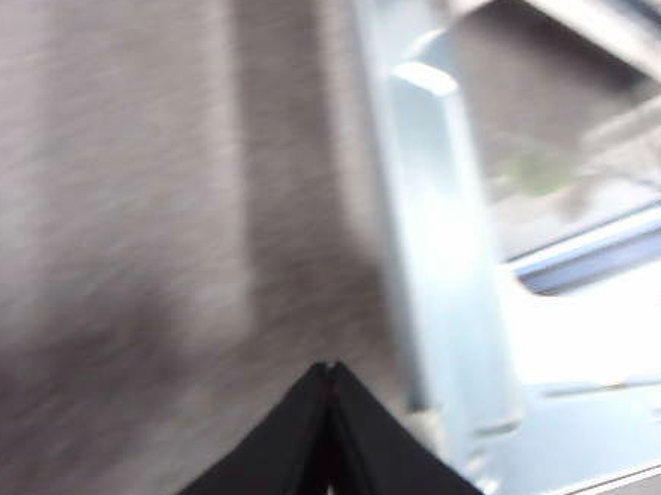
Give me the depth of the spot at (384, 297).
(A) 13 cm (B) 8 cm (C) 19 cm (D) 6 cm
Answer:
C
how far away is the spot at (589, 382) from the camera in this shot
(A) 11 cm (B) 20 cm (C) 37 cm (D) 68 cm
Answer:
B
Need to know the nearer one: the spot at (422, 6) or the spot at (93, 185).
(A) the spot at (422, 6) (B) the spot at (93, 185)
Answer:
B
